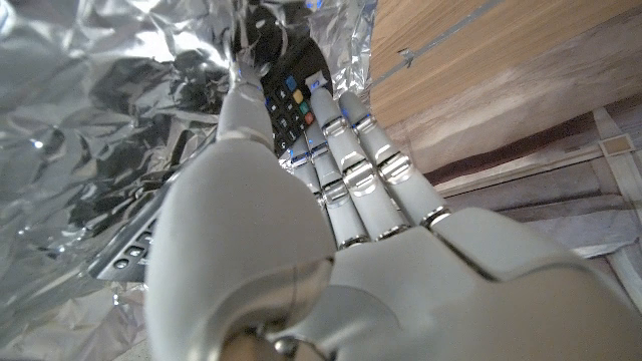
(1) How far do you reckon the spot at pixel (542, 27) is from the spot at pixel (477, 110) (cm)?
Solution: It comes to 16.9 cm.
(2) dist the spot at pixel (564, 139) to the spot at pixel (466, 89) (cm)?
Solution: Around 19.0 cm, point to point.
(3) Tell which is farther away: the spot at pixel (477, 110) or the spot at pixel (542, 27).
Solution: The spot at pixel (477, 110) is the farther one.
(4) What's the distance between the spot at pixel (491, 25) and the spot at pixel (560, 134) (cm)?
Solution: Around 24.3 cm, point to point.
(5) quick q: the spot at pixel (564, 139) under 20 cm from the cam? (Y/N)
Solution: N.
